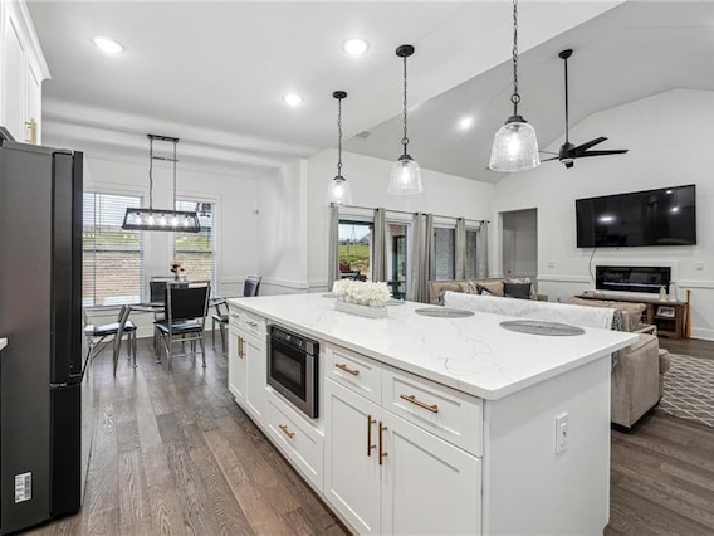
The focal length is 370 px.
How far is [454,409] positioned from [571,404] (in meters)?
0.58

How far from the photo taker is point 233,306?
3081mm

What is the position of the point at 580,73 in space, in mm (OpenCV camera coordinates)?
(3240, -2824, 5435)

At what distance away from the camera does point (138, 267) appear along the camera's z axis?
5.77 metres

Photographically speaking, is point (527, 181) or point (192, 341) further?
point (527, 181)

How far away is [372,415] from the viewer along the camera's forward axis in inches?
59.4

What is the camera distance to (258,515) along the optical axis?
6.00 ft

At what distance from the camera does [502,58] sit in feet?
9.15

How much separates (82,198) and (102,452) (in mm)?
1696

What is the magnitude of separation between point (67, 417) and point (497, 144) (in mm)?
2644

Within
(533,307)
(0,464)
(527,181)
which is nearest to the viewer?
(0,464)

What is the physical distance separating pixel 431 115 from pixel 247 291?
3.87m

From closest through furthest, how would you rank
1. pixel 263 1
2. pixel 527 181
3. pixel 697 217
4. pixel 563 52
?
pixel 263 1 → pixel 563 52 → pixel 697 217 → pixel 527 181

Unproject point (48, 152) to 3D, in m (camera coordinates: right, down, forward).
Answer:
(-1.47, -0.55, 1.70)

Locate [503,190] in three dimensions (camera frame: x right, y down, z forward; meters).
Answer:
(3.33, -1.76, 8.47)

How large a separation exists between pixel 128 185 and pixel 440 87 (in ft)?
15.9

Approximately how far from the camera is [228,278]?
651cm

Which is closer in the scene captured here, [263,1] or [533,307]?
[263,1]

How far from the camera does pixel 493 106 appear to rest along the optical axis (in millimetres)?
5715

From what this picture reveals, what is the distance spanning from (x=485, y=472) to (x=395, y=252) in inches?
235

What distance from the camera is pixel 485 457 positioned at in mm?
1102

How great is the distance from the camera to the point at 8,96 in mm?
1804

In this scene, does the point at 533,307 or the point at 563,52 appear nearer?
the point at 533,307
